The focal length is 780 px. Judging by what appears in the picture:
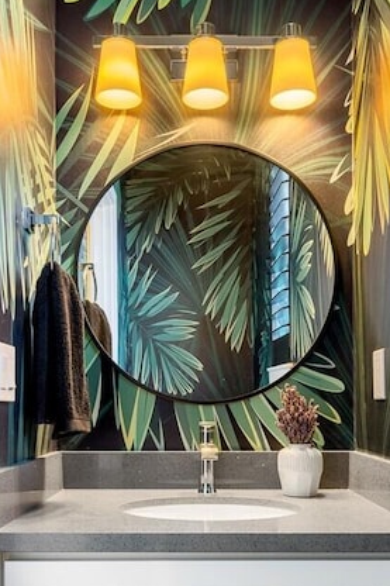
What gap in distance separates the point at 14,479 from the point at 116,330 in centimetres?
68

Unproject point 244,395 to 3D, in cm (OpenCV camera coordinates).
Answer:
(13, 28, 209)

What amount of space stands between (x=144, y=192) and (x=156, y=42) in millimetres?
393

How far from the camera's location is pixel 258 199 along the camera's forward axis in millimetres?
2190

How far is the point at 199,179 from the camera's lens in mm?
2199

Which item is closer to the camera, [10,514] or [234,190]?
[10,514]

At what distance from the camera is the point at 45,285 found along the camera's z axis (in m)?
1.84

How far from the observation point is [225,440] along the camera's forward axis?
6.78ft

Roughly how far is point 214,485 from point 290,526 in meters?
0.56

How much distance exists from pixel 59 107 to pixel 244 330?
79 centimetres

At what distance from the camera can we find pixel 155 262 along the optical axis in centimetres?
217

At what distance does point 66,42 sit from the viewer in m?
2.22

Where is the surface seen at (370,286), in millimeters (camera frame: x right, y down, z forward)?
(430, -10, 1932)

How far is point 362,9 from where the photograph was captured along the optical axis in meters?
2.10

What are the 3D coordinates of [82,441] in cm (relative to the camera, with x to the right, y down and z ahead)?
(-30, 40, 205)

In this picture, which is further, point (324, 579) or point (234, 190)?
point (234, 190)

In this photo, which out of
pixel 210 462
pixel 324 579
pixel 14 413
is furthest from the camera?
pixel 210 462

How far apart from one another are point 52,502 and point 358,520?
0.72 m

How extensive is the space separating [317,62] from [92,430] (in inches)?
46.0

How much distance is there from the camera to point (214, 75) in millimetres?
2145

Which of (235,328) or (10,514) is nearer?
(10,514)

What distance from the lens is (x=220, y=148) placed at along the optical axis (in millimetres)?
2210

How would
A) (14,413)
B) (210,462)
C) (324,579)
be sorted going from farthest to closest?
(210,462) > (14,413) > (324,579)
